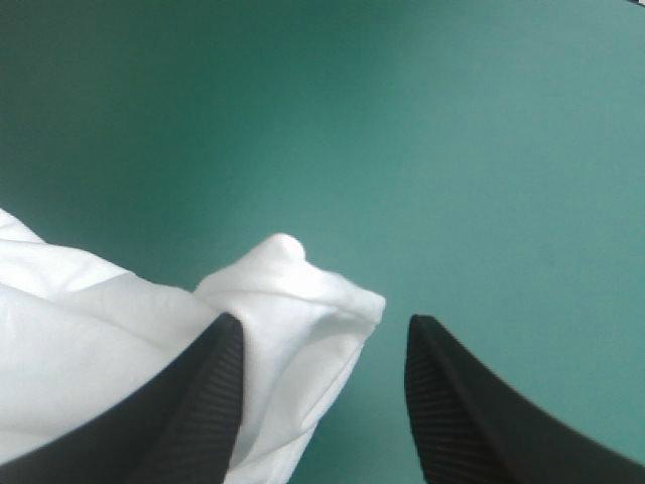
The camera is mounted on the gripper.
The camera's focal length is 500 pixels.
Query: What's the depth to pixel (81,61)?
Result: ~10.5 inches.
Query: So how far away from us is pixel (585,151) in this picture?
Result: ~10.9 inches.
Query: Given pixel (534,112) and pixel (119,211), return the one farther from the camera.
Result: Pixel (534,112).
